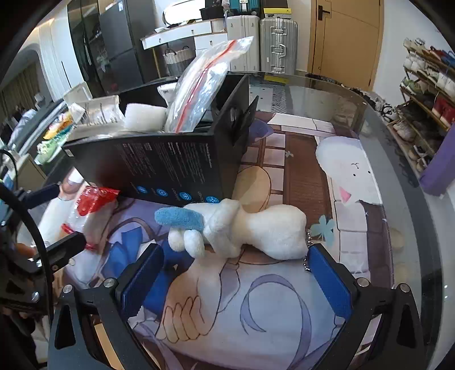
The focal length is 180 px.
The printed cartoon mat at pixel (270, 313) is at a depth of 0.094 m.
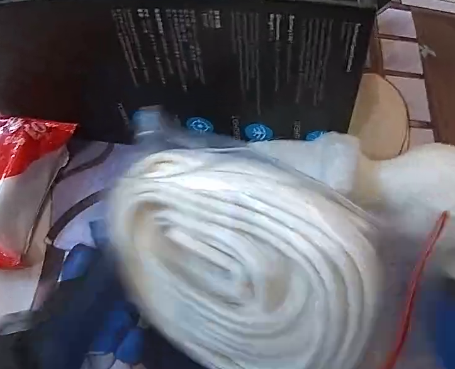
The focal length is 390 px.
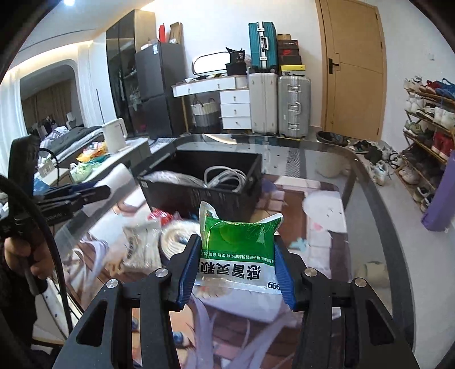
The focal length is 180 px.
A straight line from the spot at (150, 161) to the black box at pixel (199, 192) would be 0.402 m long.
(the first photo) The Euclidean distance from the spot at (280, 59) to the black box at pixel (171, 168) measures 1.739 m.
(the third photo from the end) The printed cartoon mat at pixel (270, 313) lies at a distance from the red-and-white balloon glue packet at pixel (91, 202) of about 0.176 m.
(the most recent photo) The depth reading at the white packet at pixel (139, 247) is 0.209 m.
